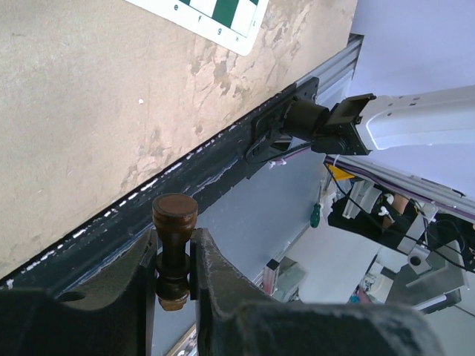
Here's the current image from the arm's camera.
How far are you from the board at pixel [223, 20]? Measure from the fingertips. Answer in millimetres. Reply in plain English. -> Distance from the fingertips to the board at pixel [223, 20]: 290 millimetres.
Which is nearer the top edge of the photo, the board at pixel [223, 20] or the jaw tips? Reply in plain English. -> The board at pixel [223, 20] is closer to the top edge than the jaw tips.
